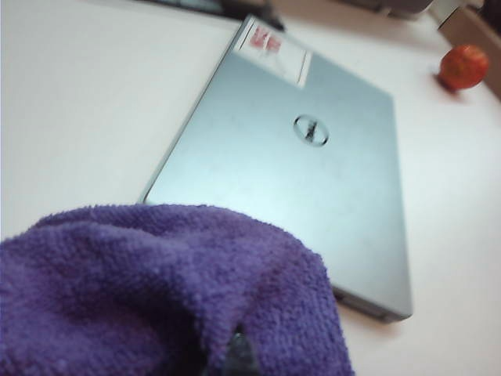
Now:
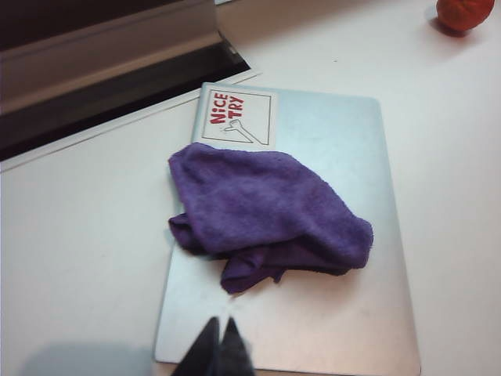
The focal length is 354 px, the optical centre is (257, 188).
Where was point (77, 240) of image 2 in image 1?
[81, 72]
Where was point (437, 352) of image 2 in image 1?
[423, 308]
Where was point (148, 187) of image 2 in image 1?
[171, 66]
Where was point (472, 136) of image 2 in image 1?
[459, 160]
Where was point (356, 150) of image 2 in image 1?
[373, 120]
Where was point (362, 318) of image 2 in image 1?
[365, 244]
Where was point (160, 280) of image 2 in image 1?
[163, 143]
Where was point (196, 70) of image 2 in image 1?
[238, 9]
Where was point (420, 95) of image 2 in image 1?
[421, 115]
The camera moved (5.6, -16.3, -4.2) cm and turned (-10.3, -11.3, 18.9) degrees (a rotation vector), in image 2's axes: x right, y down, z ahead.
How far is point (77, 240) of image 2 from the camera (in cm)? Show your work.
Match in image 1: (81, 72)
Lens distortion: small
With the camera's turn undone = (81, 72) rotated by (10.3, 11.3, -18.9) degrees = (116, 64)
Disparity in y = 64 - 240 = -176 px
Pixels from centre = 64 - 188 = -124 px
Depth = (focal length · move down - pixels from centre · move ahead) / disparity = (354 · (-16.3) - (-124) · (-4.2)) / (-176) = (-5770.2 - 520.8) / (-176) = -6291 / (-176) = 35.7 cm
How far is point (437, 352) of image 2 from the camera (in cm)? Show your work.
Match in image 1: (423, 308)
Lens distortion: small
With the camera's turn undone = (423, 308) rotated by (10.3, 11.3, -18.9) degrees = (534, 175)
Disparity in y = 175 - 352 = -177 px
Pixels from centre = 175 - 188 = -13 px
Depth = (focal length · move down - pixels from centre · move ahead) / disparity = (354 · (-16.3) - (-13) · (-4.2)) / (-177) = (-5770.2 - 54.6) / (-177) = -5824.8 / (-177) = 32.9 cm
